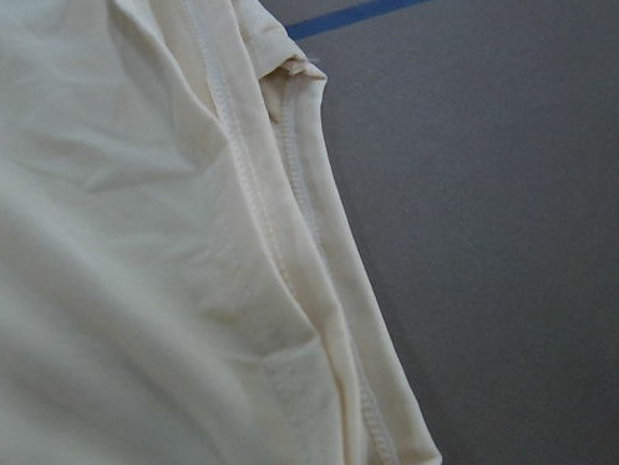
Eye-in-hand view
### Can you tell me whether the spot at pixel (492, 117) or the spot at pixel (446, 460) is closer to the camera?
The spot at pixel (446, 460)

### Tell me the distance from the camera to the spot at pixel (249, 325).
Approx. 19.0cm

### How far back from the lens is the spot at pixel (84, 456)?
Approx. 17.8cm

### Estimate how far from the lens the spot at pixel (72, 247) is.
Approx. 21.6cm

